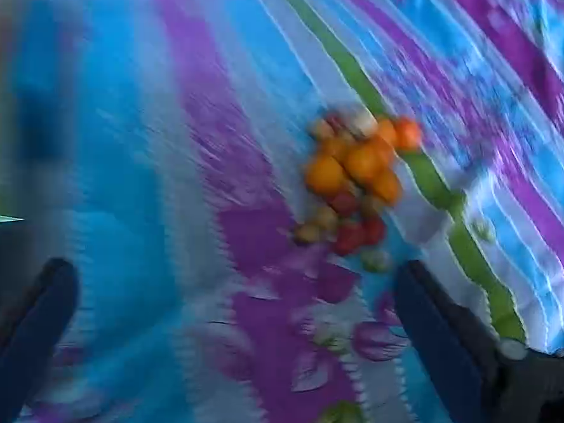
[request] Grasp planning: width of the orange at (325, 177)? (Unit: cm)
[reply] 3.9 cm.
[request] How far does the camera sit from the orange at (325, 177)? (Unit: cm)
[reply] 36.3 cm.
